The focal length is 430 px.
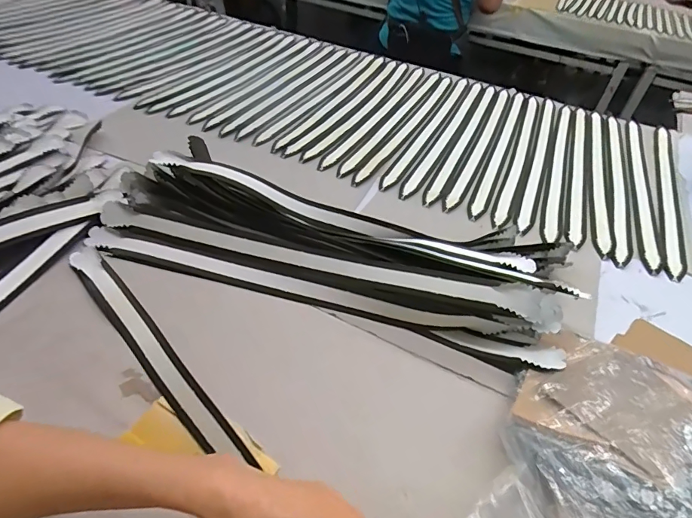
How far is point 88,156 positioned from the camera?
27.98 inches

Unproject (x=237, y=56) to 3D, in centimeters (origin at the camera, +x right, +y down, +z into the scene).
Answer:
(-27.8, -52.2, 109.6)

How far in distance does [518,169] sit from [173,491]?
79.7 cm

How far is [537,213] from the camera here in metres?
0.731

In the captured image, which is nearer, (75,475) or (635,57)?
(75,475)

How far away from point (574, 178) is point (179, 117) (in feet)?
2.624

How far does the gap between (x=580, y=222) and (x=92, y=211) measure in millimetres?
761

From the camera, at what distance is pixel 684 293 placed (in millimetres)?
618

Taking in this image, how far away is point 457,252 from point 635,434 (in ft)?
0.893

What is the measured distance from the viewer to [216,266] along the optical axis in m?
0.549

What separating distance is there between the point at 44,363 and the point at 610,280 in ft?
2.392

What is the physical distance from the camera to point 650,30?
1.983 metres

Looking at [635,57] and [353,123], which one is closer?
[353,123]

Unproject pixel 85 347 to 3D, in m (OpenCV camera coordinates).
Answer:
(-0.284, 0.097, 0.465)

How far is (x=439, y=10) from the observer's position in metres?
1.868

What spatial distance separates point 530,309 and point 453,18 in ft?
6.019

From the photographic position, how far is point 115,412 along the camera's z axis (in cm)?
40.9

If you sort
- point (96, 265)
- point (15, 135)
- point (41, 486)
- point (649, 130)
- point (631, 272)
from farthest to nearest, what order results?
point (649, 130) > point (15, 135) > point (631, 272) > point (96, 265) > point (41, 486)

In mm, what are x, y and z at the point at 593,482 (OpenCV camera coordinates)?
(207, 187, 357)

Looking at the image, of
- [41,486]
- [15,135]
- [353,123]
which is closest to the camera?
[41,486]

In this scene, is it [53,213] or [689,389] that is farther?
[53,213]

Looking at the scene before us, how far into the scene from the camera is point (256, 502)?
27.6 cm

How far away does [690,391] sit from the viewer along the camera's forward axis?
448 millimetres
